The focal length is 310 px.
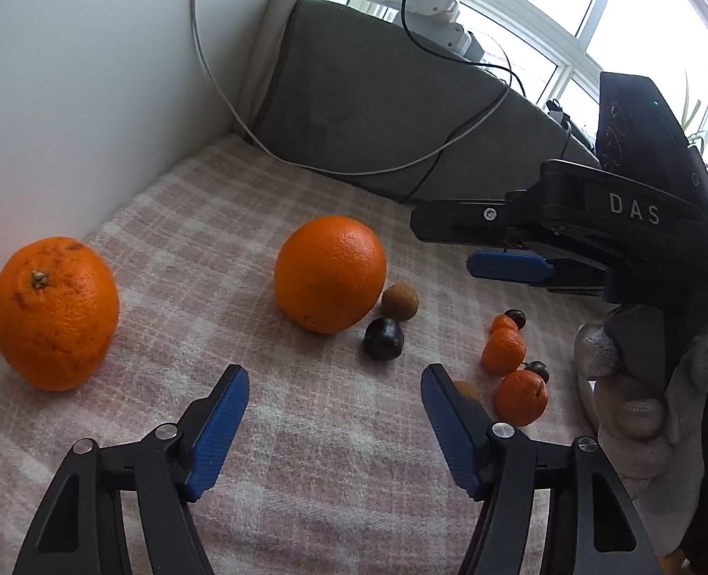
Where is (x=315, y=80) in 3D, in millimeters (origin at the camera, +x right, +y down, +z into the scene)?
(-40, -232, 291)

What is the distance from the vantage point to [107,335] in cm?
10.4

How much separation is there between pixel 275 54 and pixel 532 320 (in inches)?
16.46

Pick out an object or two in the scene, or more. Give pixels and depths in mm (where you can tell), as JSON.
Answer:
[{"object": "plush toy", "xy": [635, 408]}, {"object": "brown longan", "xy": [400, 299], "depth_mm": 212}, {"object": "dark cherry", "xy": [382, 339], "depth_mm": 184}, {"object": "pink plaid blanket", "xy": [222, 235], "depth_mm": 210}, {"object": "grey cushion", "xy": [373, 88], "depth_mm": 291}, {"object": "speckled orange", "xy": [55, 313]}]

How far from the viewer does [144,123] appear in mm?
168

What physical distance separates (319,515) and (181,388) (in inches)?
3.47

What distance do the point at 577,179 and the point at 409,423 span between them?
148 mm

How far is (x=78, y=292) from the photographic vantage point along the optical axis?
88 millimetres

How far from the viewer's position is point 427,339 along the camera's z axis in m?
0.223

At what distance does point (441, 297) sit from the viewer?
0.265 meters

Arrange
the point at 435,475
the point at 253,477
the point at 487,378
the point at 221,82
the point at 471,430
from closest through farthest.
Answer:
the point at 471,430, the point at 253,477, the point at 435,475, the point at 487,378, the point at 221,82

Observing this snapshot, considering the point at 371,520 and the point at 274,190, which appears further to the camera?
the point at 274,190

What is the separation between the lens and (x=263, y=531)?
0.096 metres

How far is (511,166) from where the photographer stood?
0.326 metres

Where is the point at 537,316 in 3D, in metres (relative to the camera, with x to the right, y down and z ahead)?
(0.219, 0.034, 0.323)

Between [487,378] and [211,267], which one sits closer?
[211,267]

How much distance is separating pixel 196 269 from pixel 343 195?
189 millimetres

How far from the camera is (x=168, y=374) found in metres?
0.128
